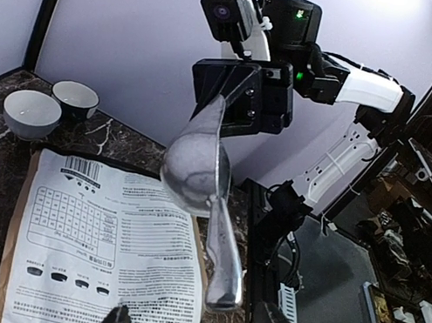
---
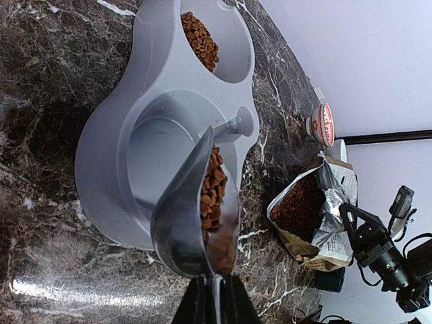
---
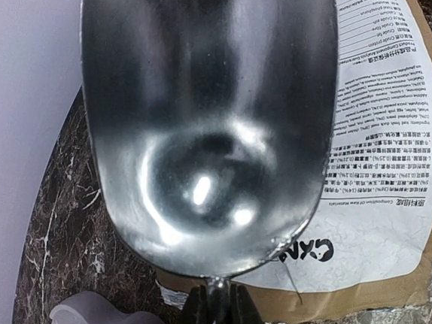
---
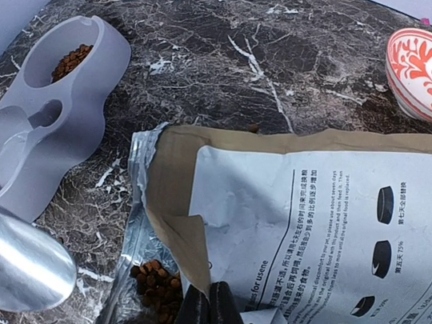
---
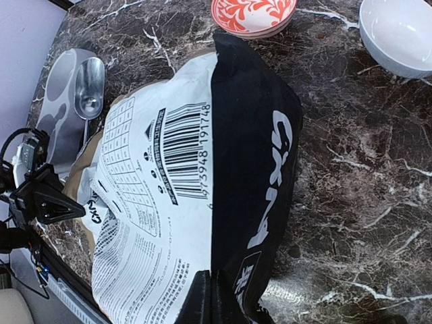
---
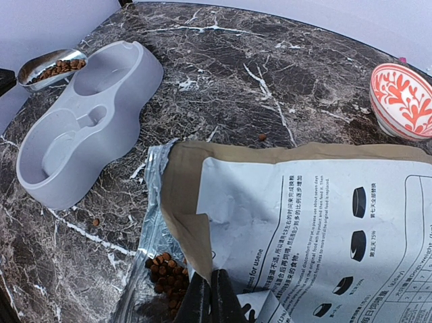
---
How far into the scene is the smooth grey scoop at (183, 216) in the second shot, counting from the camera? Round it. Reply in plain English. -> From the lens, the smooth grey scoop at (183, 216) in the second shot is about 4 inches away.
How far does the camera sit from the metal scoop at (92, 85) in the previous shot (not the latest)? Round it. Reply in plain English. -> The camera is separated from the metal scoop at (92, 85) in the previous shot (not the latest) by 15 inches.
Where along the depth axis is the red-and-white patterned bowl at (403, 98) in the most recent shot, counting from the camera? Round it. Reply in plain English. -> The red-and-white patterned bowl at (403, 98) in the most recent shot lies at roughly 9 inches from the camera.
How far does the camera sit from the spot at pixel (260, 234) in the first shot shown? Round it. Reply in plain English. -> Looking through the camera, the spot at pixel (260, 234) in the first shot shown is about 26 inches away.
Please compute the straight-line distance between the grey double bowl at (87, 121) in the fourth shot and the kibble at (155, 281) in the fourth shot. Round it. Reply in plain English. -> The segment joining the grey double bowl at (87, 121) in the fourth shot and the kibble at (155, 281) in the fourth shot has a length of 7 inches.
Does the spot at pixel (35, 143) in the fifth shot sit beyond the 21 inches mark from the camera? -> no
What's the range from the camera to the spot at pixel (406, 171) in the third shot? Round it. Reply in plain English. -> The range from the camera to the spot at pixel (406, 171) in the third shot is 5 inches.
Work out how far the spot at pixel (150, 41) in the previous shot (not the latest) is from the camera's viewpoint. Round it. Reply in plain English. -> From where the picture was taken, the spot at pixel (150, 41) in the previous shot (not the latest) is about 15 inches away.
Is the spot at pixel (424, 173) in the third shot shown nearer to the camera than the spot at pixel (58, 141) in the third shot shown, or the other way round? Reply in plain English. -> Of the spot at pixel (58, 141) in the third shot shown and the spot at pixel (424, 173) in the third shot shown, the one in front from the camera's view is the spot at pixel (424, 173) in the third shot shown.
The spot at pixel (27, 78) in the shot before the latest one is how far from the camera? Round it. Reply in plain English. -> Seen from the camera, the spot at pixel (27, 78) in the shot before the latest one lies at a depth of 22 inches.
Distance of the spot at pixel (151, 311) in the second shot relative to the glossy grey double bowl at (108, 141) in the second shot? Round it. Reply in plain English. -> The straight-line distance between the glossy grey double bowl at (108, 141) in the second shot and the spot at pixel (151, 311) in the second shot is 7 inches.
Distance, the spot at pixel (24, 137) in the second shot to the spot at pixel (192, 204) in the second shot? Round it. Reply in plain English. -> The segment joining the spot at pixel (24, 137) in the second shot and the spot at pixel (192, 204) in the second shot has a length of 5 inches.
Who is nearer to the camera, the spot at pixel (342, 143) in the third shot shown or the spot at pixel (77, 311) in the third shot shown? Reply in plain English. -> Looking at the spot at pixel (342, 143) in the third shot shown and the spot at pixel (77, 311) in the third shot shown, what sits nearer the lens is the spot at pixel (342, 143) in the third shot shown.
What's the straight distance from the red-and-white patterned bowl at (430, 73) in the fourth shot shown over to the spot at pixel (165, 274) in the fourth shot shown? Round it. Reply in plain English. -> Measured point to point, the red-and-white patterned bowl at (430, 73) in the fourth shot shown and the spot at pixel (165, 274) in the fourth shot shown are 14 inches apart.
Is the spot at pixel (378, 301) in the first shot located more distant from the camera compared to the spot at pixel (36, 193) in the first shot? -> yes
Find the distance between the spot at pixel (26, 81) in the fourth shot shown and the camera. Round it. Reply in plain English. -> Seen from the camera, the spot at pixel (26, 81) in the fourth shot shown lies at a depth of 11 inches.
